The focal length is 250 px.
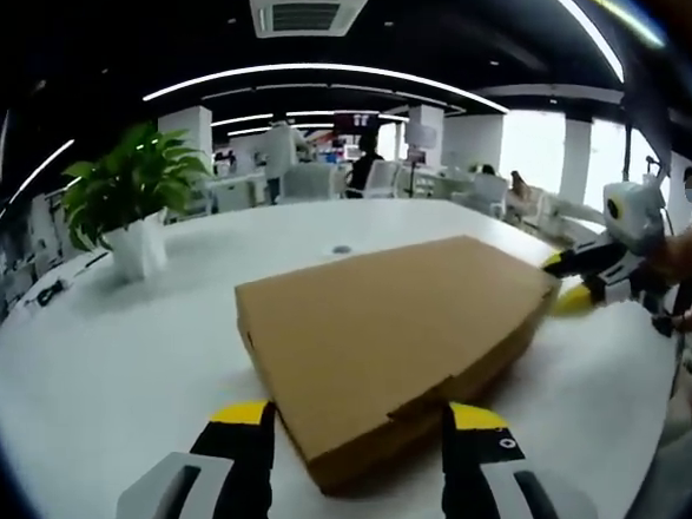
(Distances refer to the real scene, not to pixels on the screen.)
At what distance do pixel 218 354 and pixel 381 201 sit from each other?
0.920 meters

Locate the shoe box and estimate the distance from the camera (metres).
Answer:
(388, 346), 0.124 metres

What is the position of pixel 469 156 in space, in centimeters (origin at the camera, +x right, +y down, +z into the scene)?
(275.5, -245.0, 488.0)

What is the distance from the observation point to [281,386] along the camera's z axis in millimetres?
100

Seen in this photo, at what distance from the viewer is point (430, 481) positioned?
0.116 metres

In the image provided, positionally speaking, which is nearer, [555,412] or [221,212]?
[555,412]

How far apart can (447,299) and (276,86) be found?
520.6 cm

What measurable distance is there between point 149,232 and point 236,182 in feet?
8.632

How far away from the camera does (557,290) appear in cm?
20.1

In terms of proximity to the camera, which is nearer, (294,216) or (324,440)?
(324,440)

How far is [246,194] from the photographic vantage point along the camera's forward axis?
2818mm

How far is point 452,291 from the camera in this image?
0.175 metres

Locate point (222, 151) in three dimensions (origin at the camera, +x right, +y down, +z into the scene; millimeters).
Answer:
(-3308, -2976, 5684)

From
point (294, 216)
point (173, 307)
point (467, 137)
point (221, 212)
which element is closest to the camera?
point (173, 307)

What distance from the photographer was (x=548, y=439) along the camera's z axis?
0.395ft

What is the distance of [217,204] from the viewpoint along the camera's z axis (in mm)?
2751

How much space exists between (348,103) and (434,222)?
19.988 feet

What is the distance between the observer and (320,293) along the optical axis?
0.170 m
